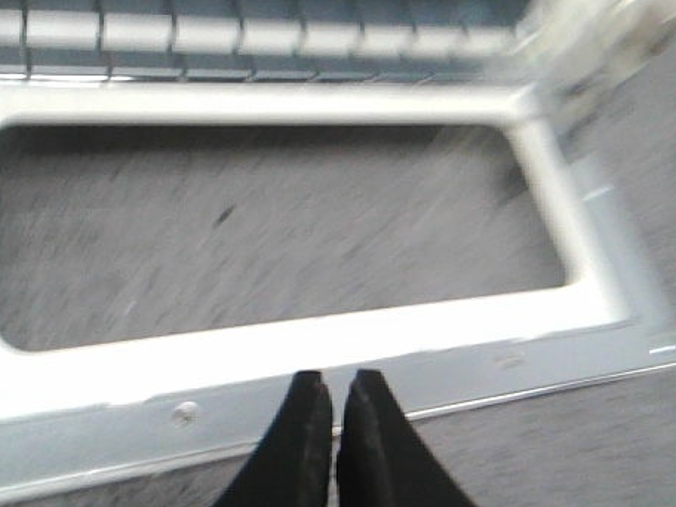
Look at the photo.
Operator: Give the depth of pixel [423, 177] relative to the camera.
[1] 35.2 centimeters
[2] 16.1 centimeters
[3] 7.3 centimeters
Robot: 1
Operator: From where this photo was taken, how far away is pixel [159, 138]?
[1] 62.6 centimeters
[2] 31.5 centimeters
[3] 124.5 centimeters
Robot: 2
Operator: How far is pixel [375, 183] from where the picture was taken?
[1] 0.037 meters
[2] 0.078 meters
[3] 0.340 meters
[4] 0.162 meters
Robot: 3
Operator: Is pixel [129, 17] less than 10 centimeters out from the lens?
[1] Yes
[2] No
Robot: 2
